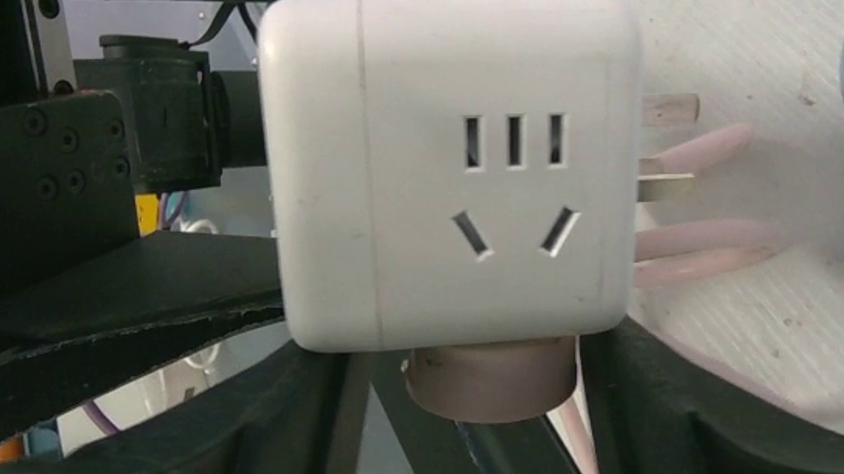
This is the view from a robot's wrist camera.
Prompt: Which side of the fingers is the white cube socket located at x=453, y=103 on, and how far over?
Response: Left: 0.2 cm

